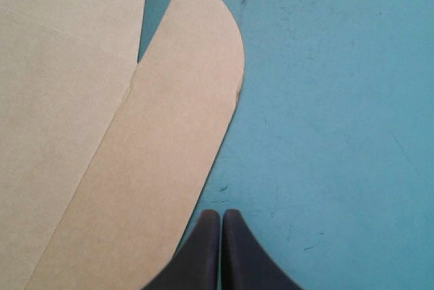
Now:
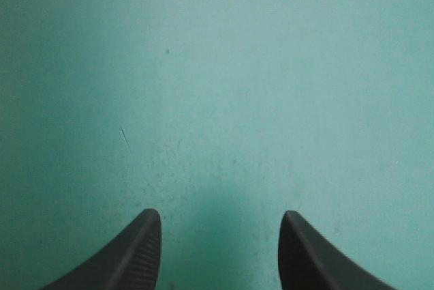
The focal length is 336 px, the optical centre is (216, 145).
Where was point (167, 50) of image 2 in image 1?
out of view
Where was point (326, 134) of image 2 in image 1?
out of view
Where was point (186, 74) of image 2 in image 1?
out of view
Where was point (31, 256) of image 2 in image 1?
out of view
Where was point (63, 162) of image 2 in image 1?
out of view
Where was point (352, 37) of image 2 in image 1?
out of view
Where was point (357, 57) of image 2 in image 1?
out of view
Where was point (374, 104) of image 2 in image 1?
out of view
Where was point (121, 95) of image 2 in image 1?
out of view
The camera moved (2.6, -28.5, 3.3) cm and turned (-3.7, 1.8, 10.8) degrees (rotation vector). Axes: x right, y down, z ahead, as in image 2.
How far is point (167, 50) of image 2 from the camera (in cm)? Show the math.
Same point in image 1: out of view, so can't triangulate
Estimated depth: about 31.9 cm
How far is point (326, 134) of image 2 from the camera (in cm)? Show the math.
Same point in image 1: out of view, so can't triangulate
Estimated depth: about 30.4 cm
